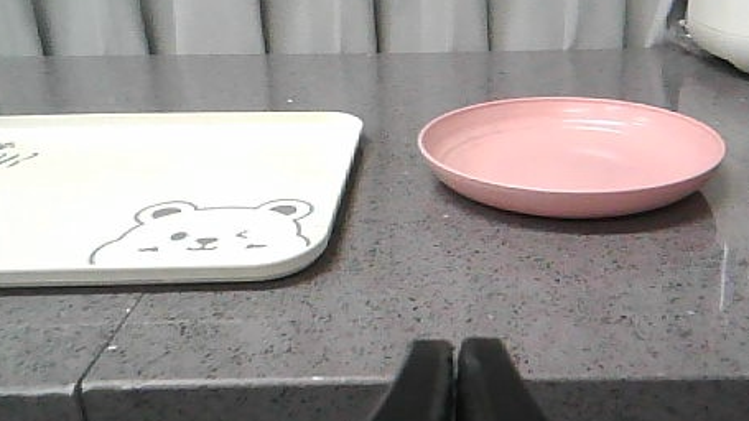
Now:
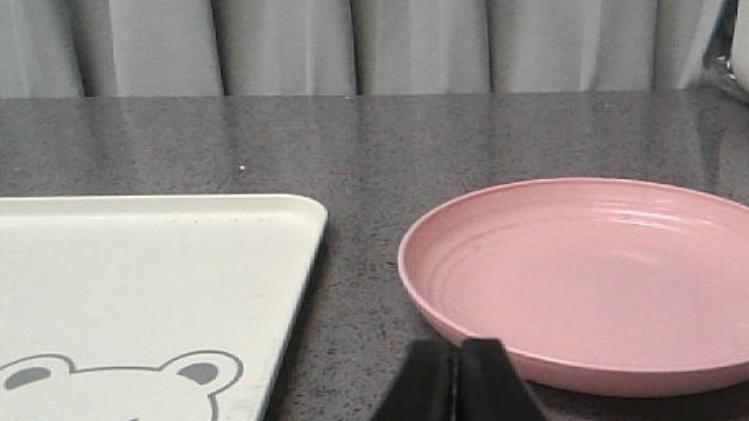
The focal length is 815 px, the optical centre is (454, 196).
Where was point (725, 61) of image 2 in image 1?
[684, 23]
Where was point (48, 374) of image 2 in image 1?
[180, 210]
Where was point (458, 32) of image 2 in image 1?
[461, 0]
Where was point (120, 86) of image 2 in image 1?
[179, 46]
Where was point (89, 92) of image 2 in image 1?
[153, 51]
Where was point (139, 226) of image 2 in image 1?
[220, 135]
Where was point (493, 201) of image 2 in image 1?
[487, 113]
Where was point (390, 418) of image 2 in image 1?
on the gripper
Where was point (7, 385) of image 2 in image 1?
[153, 216]
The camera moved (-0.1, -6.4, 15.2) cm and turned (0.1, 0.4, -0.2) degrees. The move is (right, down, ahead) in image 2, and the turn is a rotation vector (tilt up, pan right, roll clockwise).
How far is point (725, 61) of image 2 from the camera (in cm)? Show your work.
Same point in image 1: (684, 23)
Lens distortion: small
With the camera's turn undone = (684, 23) rotated by (-0.1, -0.4, 0.2) degrees = (678, 26)
Shift in x = 678 − 725 = -47 px
Pixels from centre = 678 − 454 = 224 px
Depth = (focal length × move right − pixels from centre × move ahead) ÷ shift = (815 × (-0.1) − 224 × 15.2) ÷ (-47) = (-81.5 − 3404.8) ÷ (-47) = -3486.3 ÷ (-47) = 74.2 cm
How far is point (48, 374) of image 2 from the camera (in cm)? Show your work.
Same point in image 1: (180, 210)
Lens distortion: small
With the camera's turn undone = (180, 210) rotated by (-0.1, -0.4, 0.2) degrees = (174, 210)
Shift in y = 210 − 374 = -164 px
Pixels from centre = 210 − 196 = 14 px
Depth = (focal length × move down − pixels from centre × move ahead) ÷ shift = (815 × (-6.4) − 14 × 15.2) ÷ (-164) = (-5216 − 212.8) ÷ (-164) = -5428.8 ÷ (-164) = 33.1 cm
